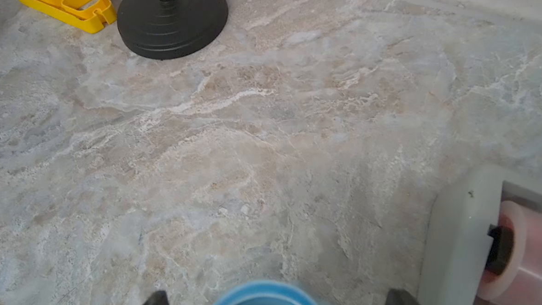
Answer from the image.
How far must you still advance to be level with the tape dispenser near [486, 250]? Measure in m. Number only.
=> 0.058
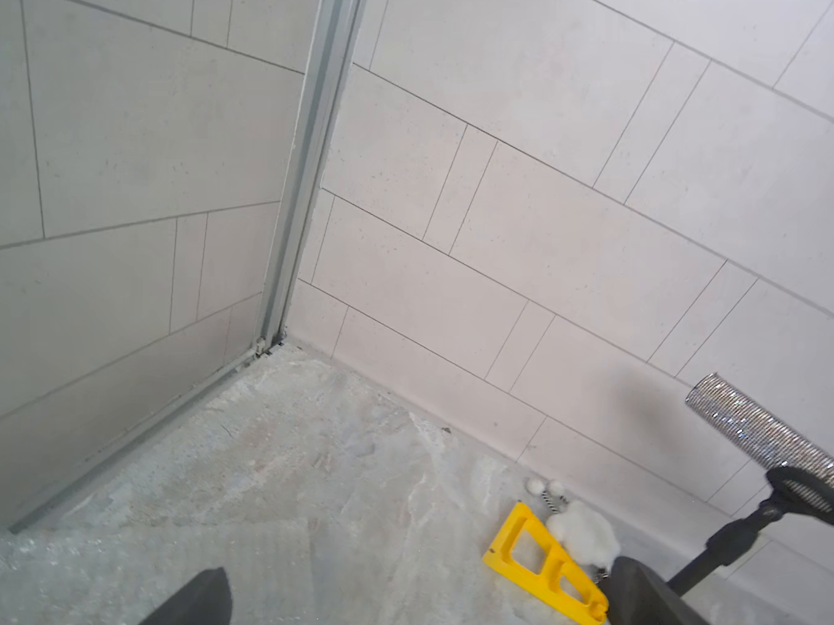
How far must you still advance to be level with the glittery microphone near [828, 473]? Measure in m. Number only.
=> 0.203
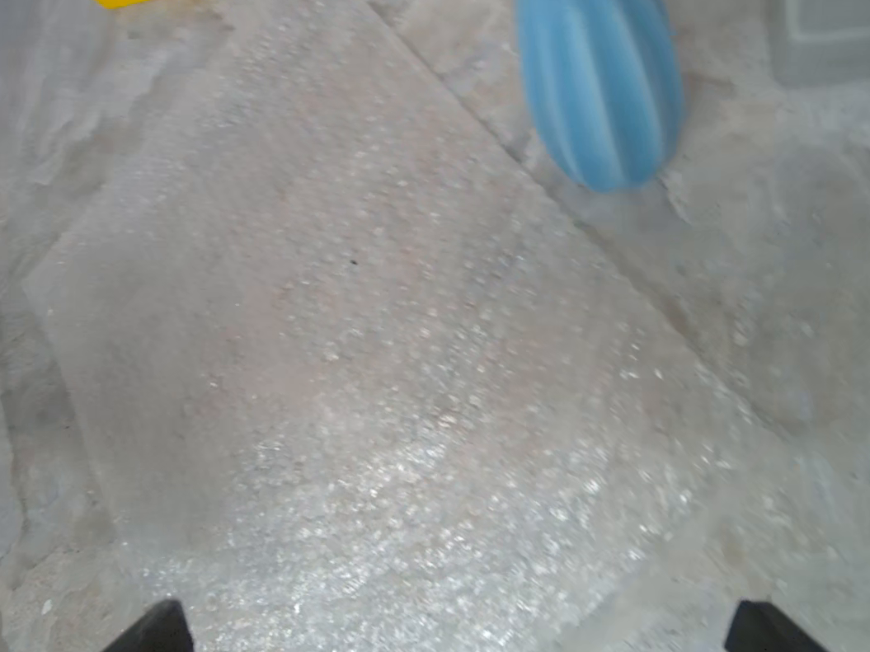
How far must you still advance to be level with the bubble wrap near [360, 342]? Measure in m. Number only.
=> 0.196
